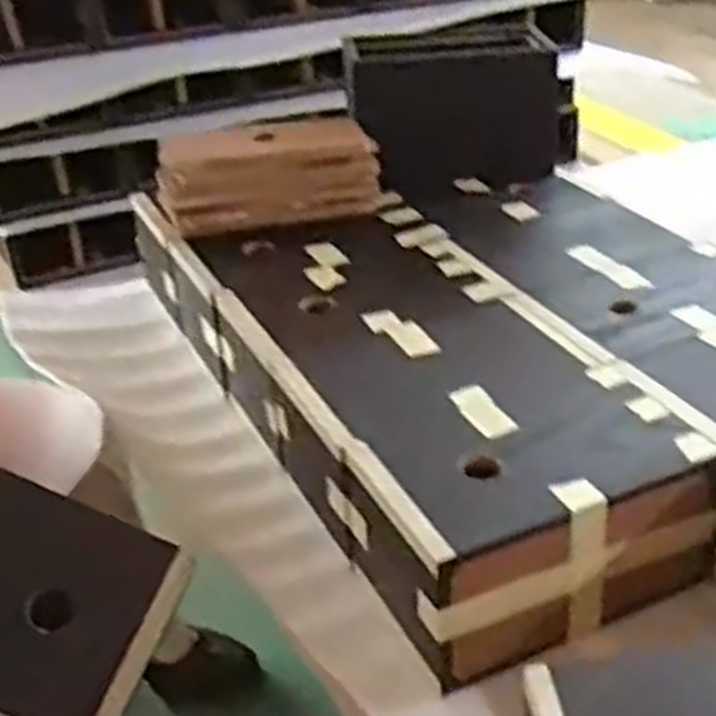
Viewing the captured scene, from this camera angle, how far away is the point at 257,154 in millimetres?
1005

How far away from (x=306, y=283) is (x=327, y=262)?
1.97 inches

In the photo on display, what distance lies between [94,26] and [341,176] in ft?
2.616

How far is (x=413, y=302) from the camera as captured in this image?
0.868 meters

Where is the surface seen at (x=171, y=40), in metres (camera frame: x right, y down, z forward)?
(-0.289, -0.498, 1.663)

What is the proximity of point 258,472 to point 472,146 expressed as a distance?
44.6 centimetres

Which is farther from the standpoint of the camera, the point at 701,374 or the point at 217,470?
the point at 217,470

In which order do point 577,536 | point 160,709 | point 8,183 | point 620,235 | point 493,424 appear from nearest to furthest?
point 577,536 < point 493,424 < point 620,235 < point 160,709 < point 8,183

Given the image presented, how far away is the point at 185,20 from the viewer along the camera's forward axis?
168.3 cm

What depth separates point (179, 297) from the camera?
1.042 metres

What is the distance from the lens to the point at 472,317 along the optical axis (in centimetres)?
84.1

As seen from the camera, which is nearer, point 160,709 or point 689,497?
point 689,497

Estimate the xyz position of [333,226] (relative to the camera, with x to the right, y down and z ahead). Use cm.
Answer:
(-2.3, -13.1, 103.6)

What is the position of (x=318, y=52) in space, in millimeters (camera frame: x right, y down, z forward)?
(-64, -512, 1750)

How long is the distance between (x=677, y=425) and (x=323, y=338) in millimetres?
288

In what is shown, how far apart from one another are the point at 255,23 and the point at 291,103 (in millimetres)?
136

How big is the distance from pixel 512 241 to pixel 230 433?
325 mm

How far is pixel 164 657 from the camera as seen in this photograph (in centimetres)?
108.0

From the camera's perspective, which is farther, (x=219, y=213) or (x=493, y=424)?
(x=219, y=213)

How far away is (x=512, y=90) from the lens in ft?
3.544

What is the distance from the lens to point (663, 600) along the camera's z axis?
686 millimetres

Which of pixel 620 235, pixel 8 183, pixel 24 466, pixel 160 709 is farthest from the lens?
pixel 8 183

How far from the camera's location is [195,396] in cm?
98.7
